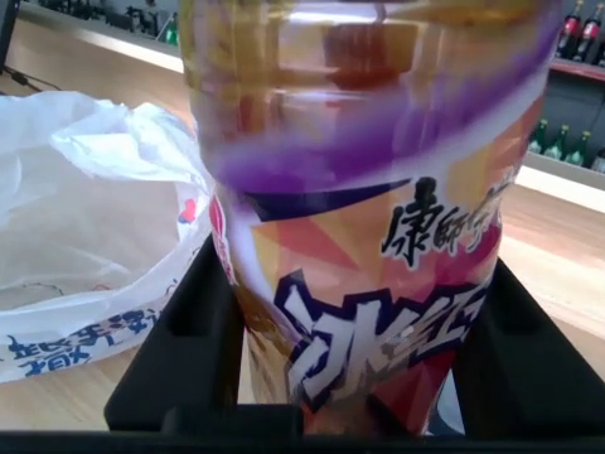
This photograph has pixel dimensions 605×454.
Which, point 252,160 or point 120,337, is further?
point 120,337

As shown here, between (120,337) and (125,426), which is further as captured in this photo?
(120,337)

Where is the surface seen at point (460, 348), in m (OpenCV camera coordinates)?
(0.035, 0.027, 0.090)

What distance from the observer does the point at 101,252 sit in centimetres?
36.8

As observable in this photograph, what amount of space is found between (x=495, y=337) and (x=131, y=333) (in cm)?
25.0

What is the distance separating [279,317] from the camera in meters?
0.076

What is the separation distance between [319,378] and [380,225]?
0.036 m

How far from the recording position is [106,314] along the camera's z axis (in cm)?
25.2

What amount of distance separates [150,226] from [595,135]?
1884mm

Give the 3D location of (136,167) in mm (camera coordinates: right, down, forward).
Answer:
(-131, -47, 326)

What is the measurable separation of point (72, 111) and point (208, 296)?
35.2 centimetres

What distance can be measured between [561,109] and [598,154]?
0.807 feet

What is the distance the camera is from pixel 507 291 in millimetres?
88

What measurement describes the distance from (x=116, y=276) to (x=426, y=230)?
0.338 meters

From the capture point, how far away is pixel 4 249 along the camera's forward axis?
0.360 meters

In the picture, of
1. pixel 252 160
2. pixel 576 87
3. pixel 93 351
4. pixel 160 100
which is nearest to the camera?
pixel 252 160

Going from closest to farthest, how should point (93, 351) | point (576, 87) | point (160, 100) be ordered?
1. point (93, 351)
2. point (160, 100)
3. point (576, 87)

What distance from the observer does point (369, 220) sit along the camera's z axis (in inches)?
2.46

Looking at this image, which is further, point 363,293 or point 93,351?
point 93,351

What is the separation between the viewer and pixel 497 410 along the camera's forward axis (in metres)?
0.071

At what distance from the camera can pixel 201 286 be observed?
0.092 m

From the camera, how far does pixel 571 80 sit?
163.8 cm

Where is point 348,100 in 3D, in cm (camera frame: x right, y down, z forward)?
(0.6, -1.7, 5.4)
